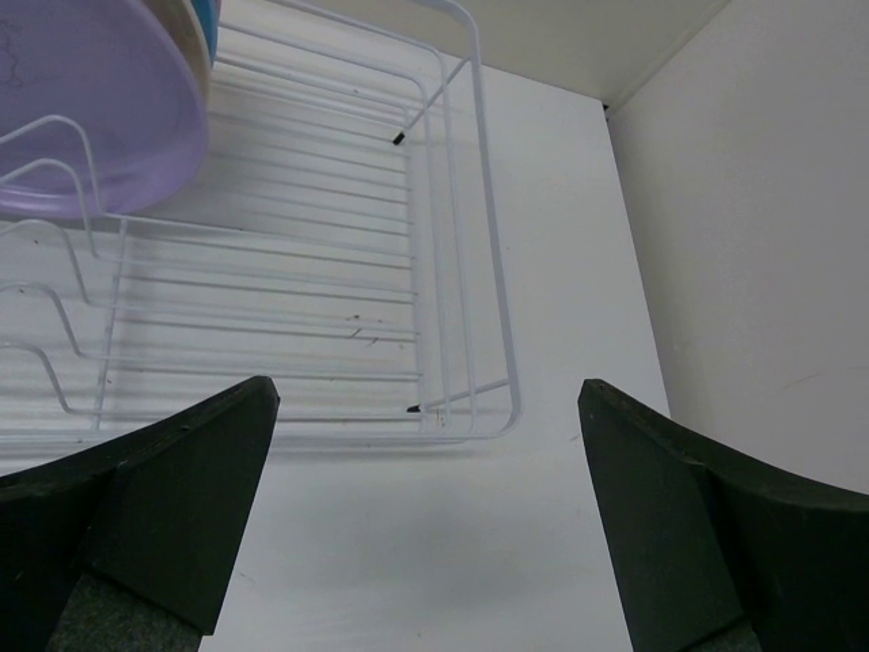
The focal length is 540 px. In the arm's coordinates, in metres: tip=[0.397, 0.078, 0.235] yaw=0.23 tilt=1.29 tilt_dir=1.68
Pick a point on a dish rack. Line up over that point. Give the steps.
Dish rack: at (323, 261)
Where the gripper would land: (307, 476)
Gap right in the picture ≈ -0.005 m, after correcting for the viewing angle (in raw pixels, the point is right of the landing spot)
Gap up in the picture ≈ 0.154 m
Picture right, in the arm's axes = (cos(yaw), sin(yaw)) = (cos(0.23), sin(0.23)) = (0.974, 0.228)
Picture up, in the arm's axes = (-sin(yaw), cos(yaw)) = (-0.228, 0.974)
Move = gap right × picture right + gap up × picture up = -0.005 × (0.974, 0.228) + 0.154 × (-0.228, 0.974) = (-0.040, 0.149) m
Target = tip + move = (0.397, 0.078) + (-0.040, 0.149) = (0.357, 0.227) m
Distance to move = √((-0.040)² + 0.149²) = 0.154 m
Already lined up (within 0.02 m)? 0.154 ≥ 0.02, so no
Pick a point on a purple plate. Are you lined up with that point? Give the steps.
Purple plate: at (98, 64)
Where the gripper would land: (307, 476)
Gap right in the picture ≈ -0.134 m
Gap up in the picture ≈ 0.166 m
Picture right, in the arm's axes = (cos(yaw), sin(yaw)) = (cos(0.23), sin(0.23)) = (0.974, 0.228)
Picture up, in the arm's axes = (-sin(yaw), cos(yaw)) = (-0.228, 0.974)
Move = gap right × picture right + gap up × picture up = -0.134 × (0.974, 0.228) + 0.166 × (-0.228, 0.974) = (-0.168, 0.131) m
Target = tip + move = (0.397, 0.078) + (-0.168, 0.131) = (0.229, 0.209) m
Distance to move = √((-0.168)² + 0.131²) = 0.213 m
Lined up (within 0.02 m)? 0.213 ≥ 0.02, so no
